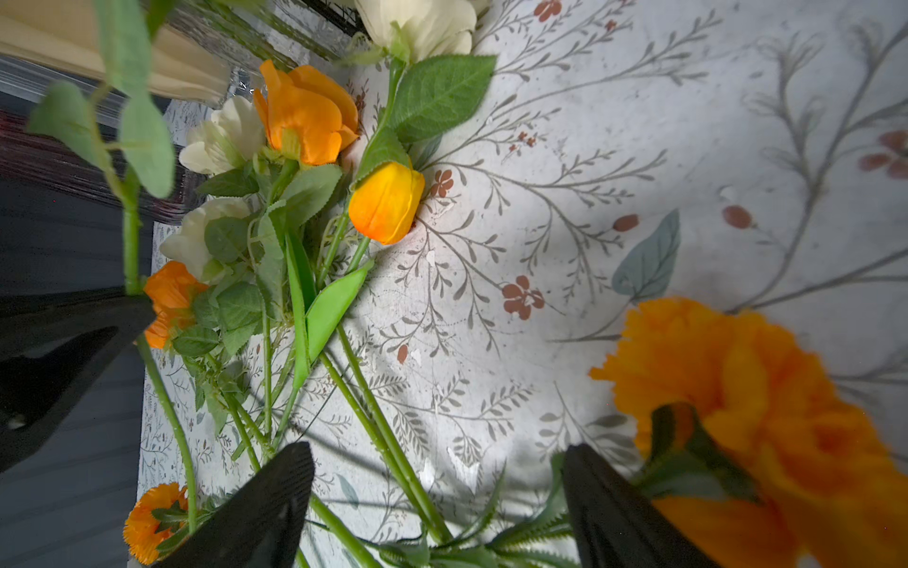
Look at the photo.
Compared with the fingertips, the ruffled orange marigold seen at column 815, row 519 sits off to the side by 7.3 centimeters to the right.
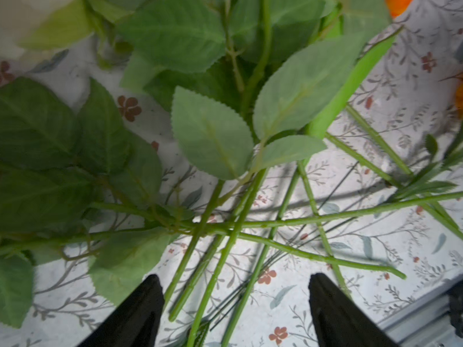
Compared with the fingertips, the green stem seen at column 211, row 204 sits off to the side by 1.3 centimeters to the left.
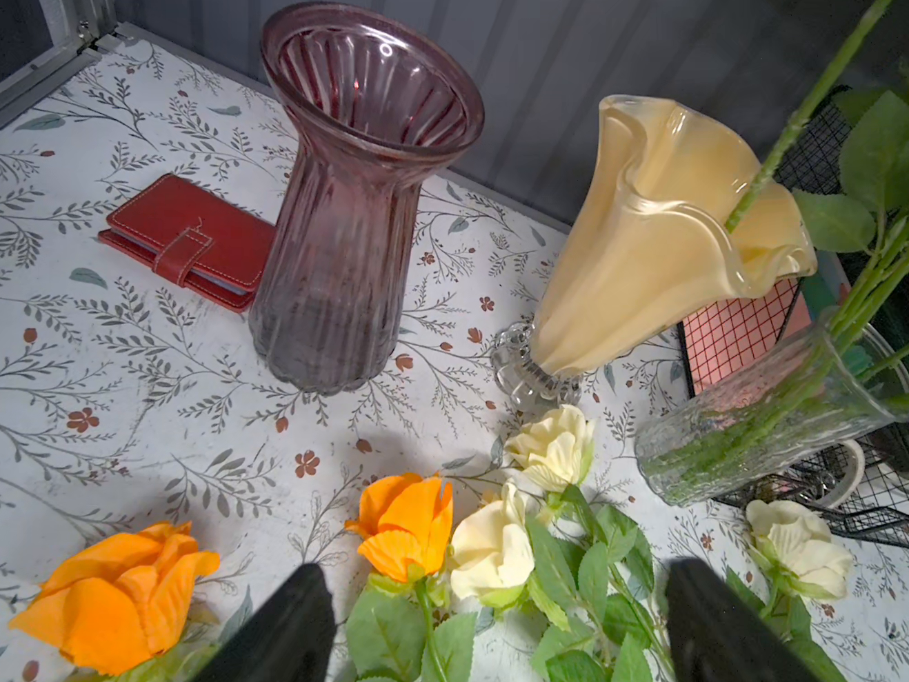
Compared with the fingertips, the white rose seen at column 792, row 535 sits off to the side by 25.2 centimeters to the right.
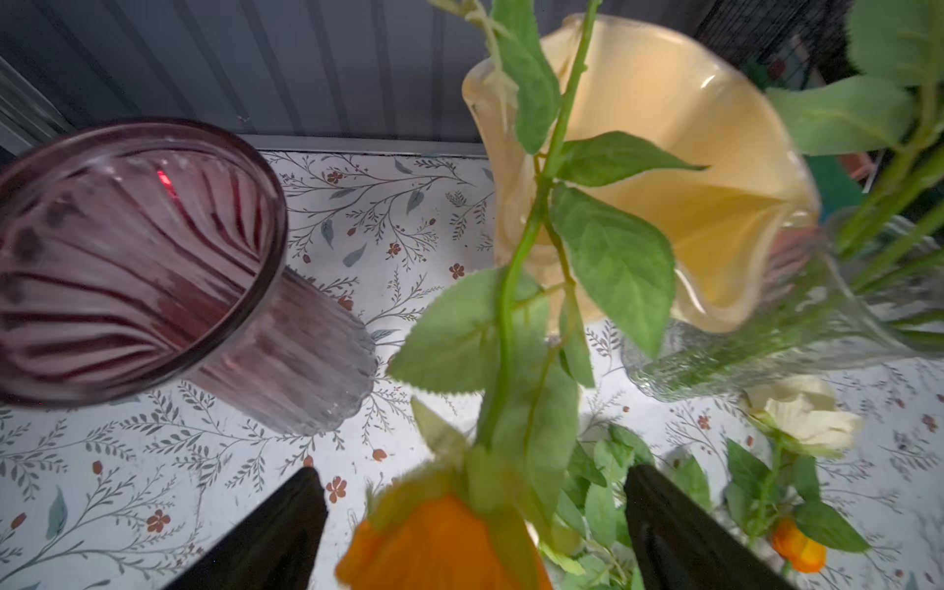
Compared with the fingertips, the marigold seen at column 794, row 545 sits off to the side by 26.0 centimeters to the right.
